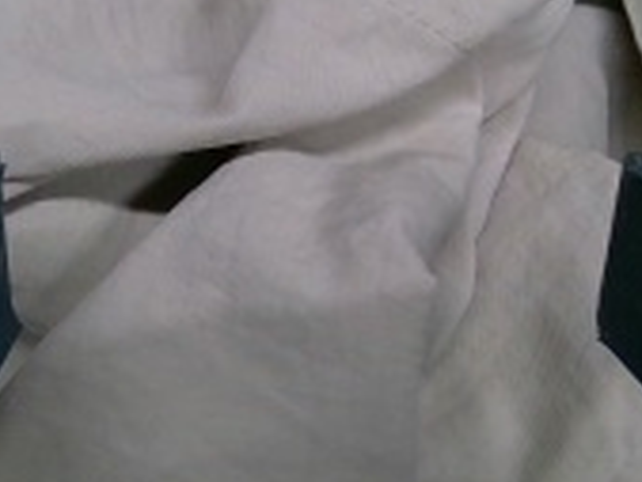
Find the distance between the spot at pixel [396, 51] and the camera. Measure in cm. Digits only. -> 12.3
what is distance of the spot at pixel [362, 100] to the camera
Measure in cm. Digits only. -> 10.5
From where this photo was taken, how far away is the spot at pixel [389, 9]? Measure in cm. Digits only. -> 12.5
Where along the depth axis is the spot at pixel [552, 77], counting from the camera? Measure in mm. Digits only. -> 178
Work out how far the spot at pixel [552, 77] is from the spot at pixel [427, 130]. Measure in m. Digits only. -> 0.066
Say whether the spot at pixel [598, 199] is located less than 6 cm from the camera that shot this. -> no
